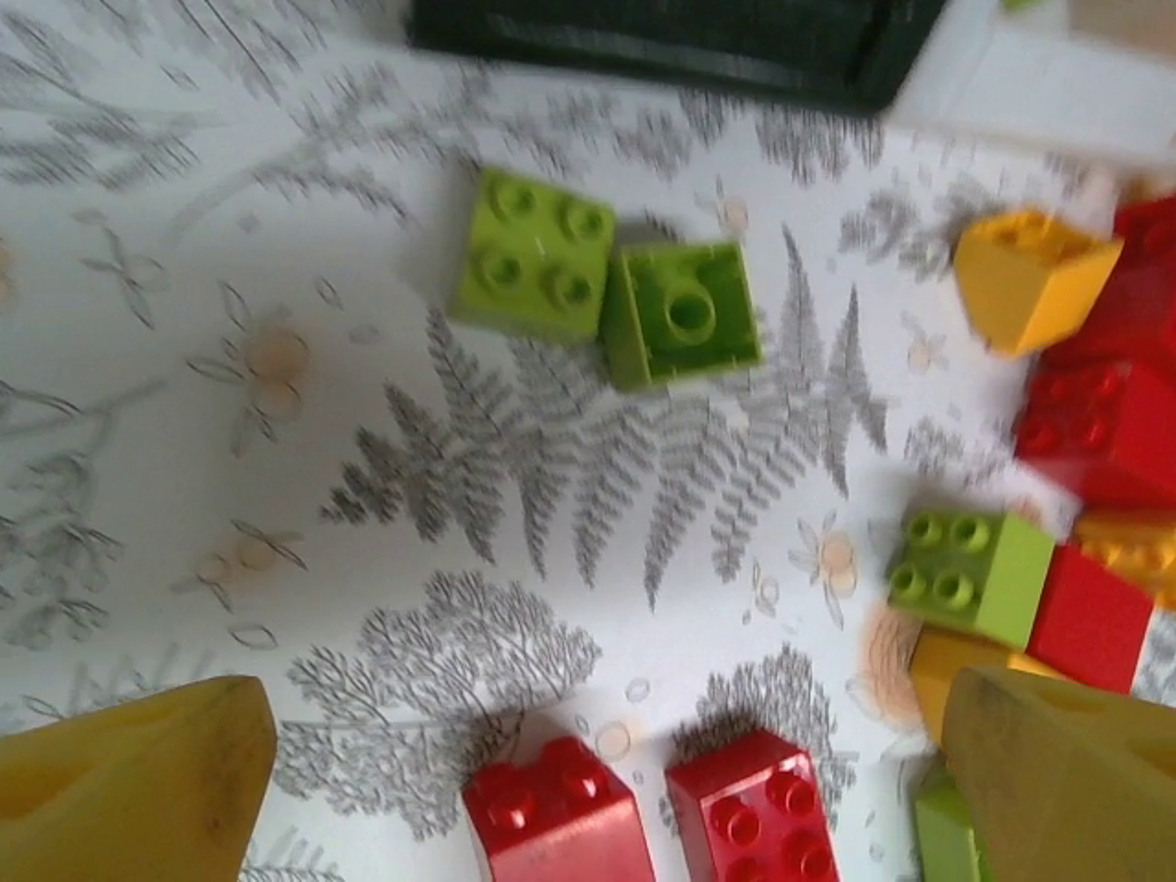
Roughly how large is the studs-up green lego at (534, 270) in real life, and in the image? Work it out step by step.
True size ≈ 3.3 cm
Edge pixels: (519, 334), (555, 188)
Size in the image = sqrt((555 - 519)^2 + (334 - 188)^2) = 150 px
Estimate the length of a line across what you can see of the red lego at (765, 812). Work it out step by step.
True size ≈ 3.5 cm
Edge pixels: (680, 833), (817, 800)
Size in the image = sqrt((817 - 680)^2 + (833 - 800)^2) = 141 px
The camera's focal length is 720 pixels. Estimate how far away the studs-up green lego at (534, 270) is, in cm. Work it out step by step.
Depth = focal length * true size / size in the image = 720 * 3.3 / 150 = 15.8 cm
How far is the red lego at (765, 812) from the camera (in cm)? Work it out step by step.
Depth = focal length * true size / size in the image = 720 * 3.5 / 141 = 17.9 cm
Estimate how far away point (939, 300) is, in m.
0.22
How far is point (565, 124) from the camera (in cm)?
18.4
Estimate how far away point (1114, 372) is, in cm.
20.9
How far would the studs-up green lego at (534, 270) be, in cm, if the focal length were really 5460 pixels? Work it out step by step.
Depth = focal length * true size / size in the image = 5460 * 3.3 / 150 = 120.1 cm
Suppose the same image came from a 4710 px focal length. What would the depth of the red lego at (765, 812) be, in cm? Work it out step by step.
Depth = focal length * true size / size in the image = 4710 * 3.5 / 141 = 116.9 cm
